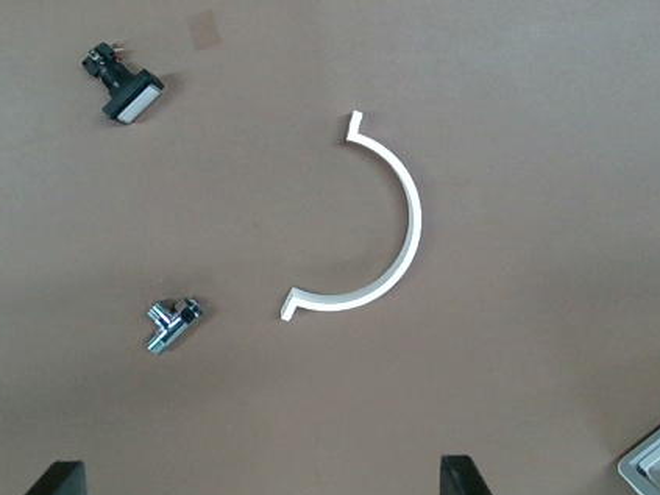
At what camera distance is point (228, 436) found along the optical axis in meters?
0.580

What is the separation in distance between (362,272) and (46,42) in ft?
1.130

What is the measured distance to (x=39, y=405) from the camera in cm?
56.5

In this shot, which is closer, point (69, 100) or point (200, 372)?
point (69, 100)

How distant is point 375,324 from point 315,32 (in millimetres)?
268

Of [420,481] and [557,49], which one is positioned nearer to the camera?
[557,49]

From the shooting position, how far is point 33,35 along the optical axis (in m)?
0.509

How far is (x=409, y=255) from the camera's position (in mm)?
541

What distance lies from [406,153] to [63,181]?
1.012 feet

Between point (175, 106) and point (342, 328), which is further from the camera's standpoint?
point (342, 328)

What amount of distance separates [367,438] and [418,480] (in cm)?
6.9

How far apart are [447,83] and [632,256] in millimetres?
237

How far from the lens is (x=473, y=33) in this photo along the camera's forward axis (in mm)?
529

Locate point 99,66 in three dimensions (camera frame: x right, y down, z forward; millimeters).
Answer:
(-197, -154, 504)

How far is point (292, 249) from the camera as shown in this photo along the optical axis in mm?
552

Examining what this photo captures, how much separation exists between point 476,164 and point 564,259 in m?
0.122

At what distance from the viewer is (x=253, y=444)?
58.3cm

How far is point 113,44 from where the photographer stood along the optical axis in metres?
0.514

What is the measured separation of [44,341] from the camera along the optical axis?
21.83 inches

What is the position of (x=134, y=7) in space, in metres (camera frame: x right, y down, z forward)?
(-0.168, -0.207, 0.509)

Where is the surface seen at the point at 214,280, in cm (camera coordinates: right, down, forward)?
(-10.7, 3.0, 55.3)
